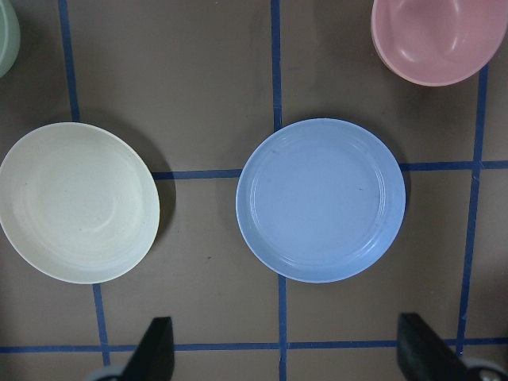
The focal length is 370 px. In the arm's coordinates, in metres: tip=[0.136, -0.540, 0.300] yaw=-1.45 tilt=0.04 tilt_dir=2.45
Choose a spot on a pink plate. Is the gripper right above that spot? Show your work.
Pink plate: pixel (434, 43)
Going straight down, the gripper lands at: (272, 203)
Gap right in the image ≈ 0.186 m
Gap up in the image ≈ 0.182 m
Image right, in the arm's axes = (cos(yaw), sin(yaw)) = (cos(-1.45), sin(-1.45)) = (0.121, -0.993)
Image up, in the arm's axes = (-sin(yaw), cos(yaw)) = (0.993, 0.121)
Move = gap right · image right + gap up · image up = 0.186 · (0.121, -0.993) + 0.182 · (0.993, 0.121) = (0.203, -0.163) m
Target = tip + move = (0.136, -0.540) + (0.203, -0.163) = (0.339, -0.703) m
Length of the move = √(0.203² + (-0.163)²) = 0.260 m
Lined up (within 0.02 m)? 0.260 ≥ 0.02, so no
